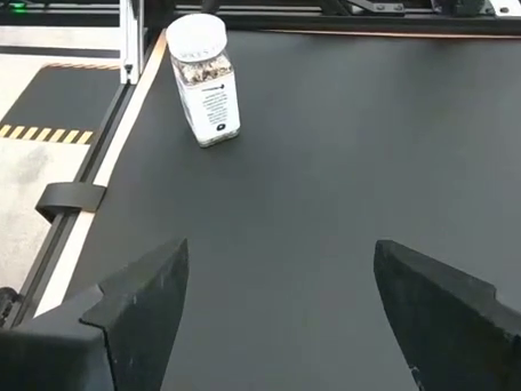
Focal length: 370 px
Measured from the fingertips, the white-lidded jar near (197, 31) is 22 cm away.
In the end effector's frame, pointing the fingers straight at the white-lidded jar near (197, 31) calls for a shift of 5 cm to the left and 7 cm up.
